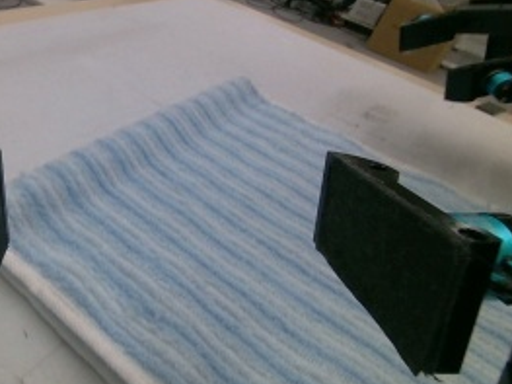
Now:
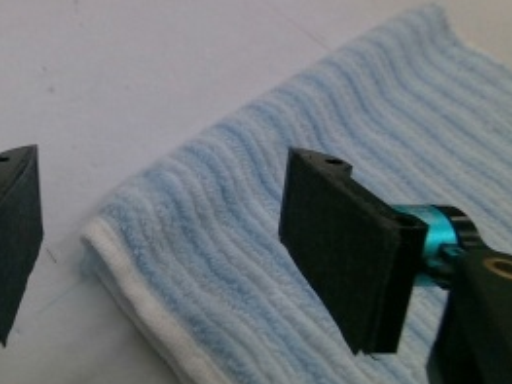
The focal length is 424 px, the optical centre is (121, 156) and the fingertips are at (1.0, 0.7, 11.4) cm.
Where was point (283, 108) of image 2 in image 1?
[117, 139]
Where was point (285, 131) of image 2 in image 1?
[118, 154]
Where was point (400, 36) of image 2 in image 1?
[214, 96]
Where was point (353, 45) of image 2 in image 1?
[178, 103]
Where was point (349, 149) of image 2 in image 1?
[170, 165]
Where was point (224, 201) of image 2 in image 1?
[69, 195]
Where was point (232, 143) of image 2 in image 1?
[76, 160]
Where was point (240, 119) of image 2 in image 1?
[83, 147]
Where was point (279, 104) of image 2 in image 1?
[115, 137]
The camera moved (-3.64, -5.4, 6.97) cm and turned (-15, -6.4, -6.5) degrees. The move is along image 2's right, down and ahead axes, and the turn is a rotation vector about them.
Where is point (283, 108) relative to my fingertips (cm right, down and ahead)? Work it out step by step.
In image 1: (117, 139)
Lens distortion: small
Without the rotation = (117, 139) rotated by (15, 6.4, 6.5) degrees = (174, 26)
Shift in x = 174 - 283 = -109 px
Pixels from centre = 174 - 121 = 53 px
Depth = (focal length * move right - pixels from centre * move ahead) / shift = (424 * (-3.64) - 53 * 6.97) / (-109) = (-1543.36 - 369.41) / (-109) = -1912.77 / (-109) = 17.5 cm
Right of the camera = (x - centre x) * depth / focal length = (283 - 121) * 17.5 / 424 = 6.7 cm
Down from the camera = (y - centre y) * depth / focal length = (108 - 156) * 17.5 / 424 = -2.0 cm
Offset = (right, down, depth) - fingertips = (6.7, -2.0, 17.5) - (1.0, 0.7, 11.4) = (5.7, -2.7, 6.1) cm
Between the fingers? no
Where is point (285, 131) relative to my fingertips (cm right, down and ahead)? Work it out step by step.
In image 1: (118, 154)
Lens distortion: small
Without the rotation = (118, 154) rotated by (15, 6.4, 6.5) degrees = (173, 42)
Shift in x = 173 - 285 = -112 px
Pixels from centre = 173 - 121 = 52 px
Depth = (focal length * move right - pixels from centre * move ahead) / shift = (424 * (-3.64) - 52 * 6.97) / (-112) = (-1543.36 - 362.44) / (-112) = -1905.8 / (-112) = 17.0 cm
Right of the camera = (x - centre x) * depth / focal length = (285 - 121) * 17.0 / 424 = 6.6 cm
Down from the camera = (y - centre y) * depth / focal length = (131 - 156) * 17.0 / 424 = -1.0 cm
Offset = (right, down, depth) - fingertips = (6.6, -1.0, 17.0) - (1.0, 0.7, 11.4) = (5.6, -1.7, 5.6) cm
Between the fingers? no
